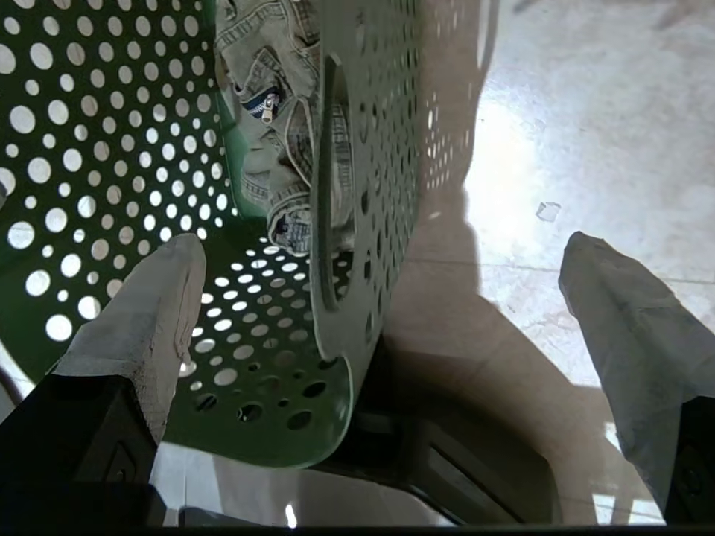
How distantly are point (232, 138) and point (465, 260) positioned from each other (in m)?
0.296

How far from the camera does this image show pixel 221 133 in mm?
535

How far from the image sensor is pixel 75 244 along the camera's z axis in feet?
1.273

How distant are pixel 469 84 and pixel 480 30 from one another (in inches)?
1.88

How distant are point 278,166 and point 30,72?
21.7cm

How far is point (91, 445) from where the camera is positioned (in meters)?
0.062

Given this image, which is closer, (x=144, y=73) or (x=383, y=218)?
(x=383, y=218)

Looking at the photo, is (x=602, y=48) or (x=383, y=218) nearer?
(x=383, y=218)

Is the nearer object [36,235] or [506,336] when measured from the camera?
[36,235]

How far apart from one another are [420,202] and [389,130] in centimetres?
21.9

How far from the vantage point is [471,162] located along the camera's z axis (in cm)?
49.6

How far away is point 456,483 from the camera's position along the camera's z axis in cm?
39.8

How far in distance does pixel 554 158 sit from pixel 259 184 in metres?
0.305

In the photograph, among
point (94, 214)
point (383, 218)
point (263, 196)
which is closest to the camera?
point (383, 218)

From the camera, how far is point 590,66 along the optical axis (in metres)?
0.427

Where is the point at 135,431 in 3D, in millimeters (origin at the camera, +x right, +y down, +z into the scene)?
(-36, 27, 76)

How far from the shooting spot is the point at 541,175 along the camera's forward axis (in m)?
0.481

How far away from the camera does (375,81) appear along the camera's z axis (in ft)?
0.868

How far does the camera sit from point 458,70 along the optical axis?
0.463 meters

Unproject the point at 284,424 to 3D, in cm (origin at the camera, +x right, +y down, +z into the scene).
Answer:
(-5.2, 11.1, 33.6)

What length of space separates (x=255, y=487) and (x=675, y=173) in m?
0.475

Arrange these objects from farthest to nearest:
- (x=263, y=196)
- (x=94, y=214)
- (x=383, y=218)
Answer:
(x=263, y=196), (x=94, y=214), (x=383, y=218)

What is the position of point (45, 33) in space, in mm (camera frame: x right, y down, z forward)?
(-229, -173, 342)
